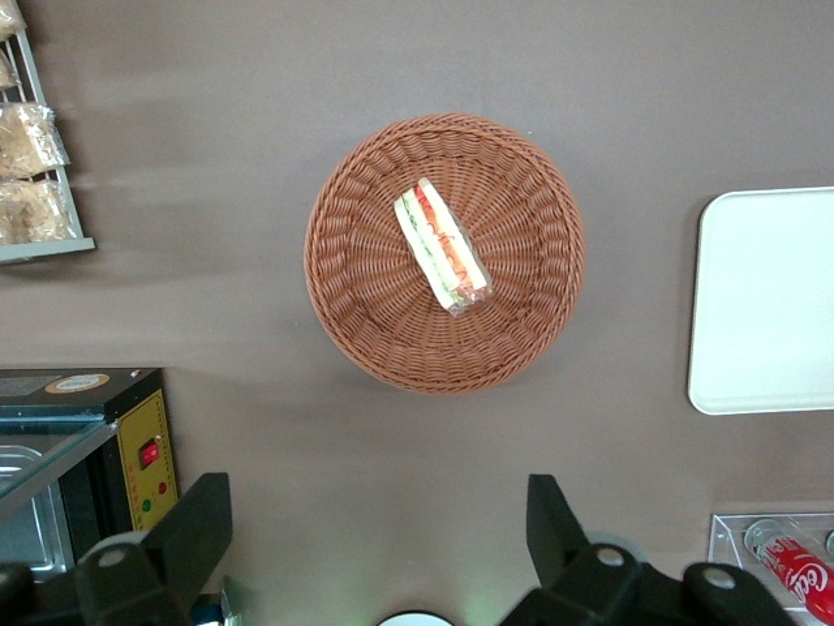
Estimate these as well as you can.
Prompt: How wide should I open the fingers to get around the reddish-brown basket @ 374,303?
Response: Maybe 292 mm.

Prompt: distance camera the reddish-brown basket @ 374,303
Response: Depth: 585 mm.

